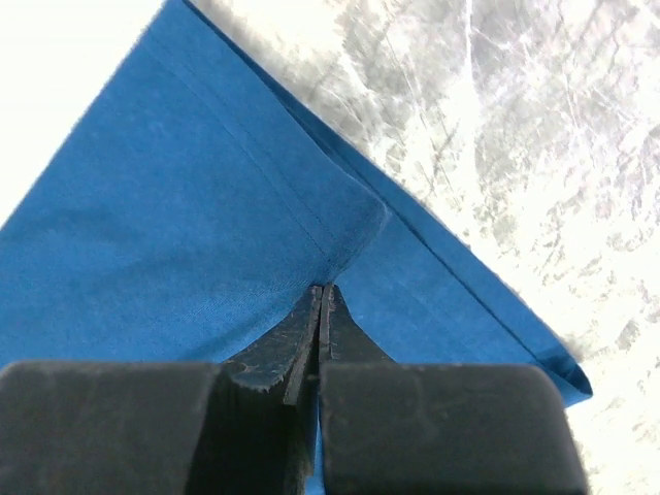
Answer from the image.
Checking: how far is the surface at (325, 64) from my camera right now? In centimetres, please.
18.5 centimetres.
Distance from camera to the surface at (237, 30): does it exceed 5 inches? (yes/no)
Yes.
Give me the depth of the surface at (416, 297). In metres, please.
0.231 metres.
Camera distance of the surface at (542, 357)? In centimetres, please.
24.5 centimetres.
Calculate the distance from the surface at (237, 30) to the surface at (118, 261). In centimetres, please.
12.9 centimetres.
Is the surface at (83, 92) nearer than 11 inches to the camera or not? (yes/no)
Yes.
